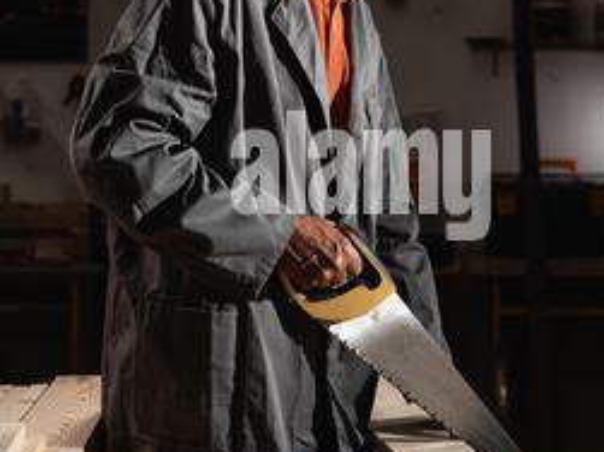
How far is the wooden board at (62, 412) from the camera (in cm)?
253.5
